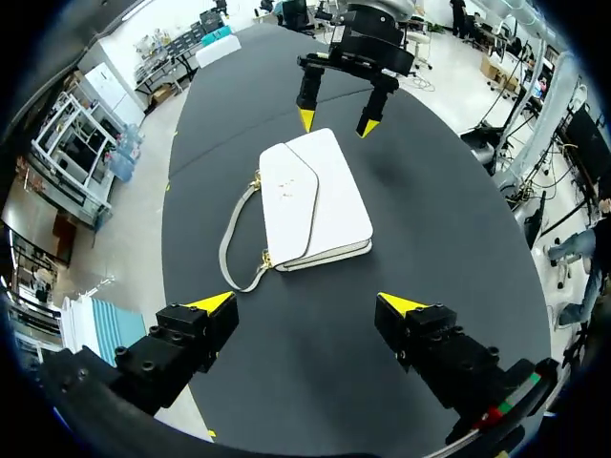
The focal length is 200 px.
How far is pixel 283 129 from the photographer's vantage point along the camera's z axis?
16.64 inches

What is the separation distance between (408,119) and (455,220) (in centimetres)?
25.3

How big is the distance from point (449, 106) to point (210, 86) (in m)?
2.10

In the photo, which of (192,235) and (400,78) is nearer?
(192,235)

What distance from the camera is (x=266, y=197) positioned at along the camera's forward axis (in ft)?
0.96

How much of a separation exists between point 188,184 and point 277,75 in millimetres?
486

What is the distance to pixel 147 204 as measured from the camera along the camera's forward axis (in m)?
1.70

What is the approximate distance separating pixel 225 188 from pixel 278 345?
0.31m

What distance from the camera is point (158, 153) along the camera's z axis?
2.09 m

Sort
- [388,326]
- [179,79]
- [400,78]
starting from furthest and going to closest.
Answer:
[179,79] → [400,78] → [388,326]

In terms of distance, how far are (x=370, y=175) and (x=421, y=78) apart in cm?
249.6

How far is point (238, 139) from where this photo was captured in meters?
0.44

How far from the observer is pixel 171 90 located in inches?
117.27

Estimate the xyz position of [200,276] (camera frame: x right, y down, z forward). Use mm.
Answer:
(-191, 89, 324)

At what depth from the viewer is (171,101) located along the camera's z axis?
2.96 metres

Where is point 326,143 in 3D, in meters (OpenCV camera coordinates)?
(0.033, -0.133, 0.302)

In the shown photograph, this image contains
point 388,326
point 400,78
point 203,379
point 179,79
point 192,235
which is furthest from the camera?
point 179,79

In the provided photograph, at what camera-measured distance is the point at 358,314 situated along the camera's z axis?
0.824ft

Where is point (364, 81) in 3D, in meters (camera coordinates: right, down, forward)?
(0.169, -0.417, 0.452)

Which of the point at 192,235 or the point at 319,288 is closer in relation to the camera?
the point at 319,288

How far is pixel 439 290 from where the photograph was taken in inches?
9.26

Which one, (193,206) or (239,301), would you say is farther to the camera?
(193,206)

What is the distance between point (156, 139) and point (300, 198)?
337.3cm
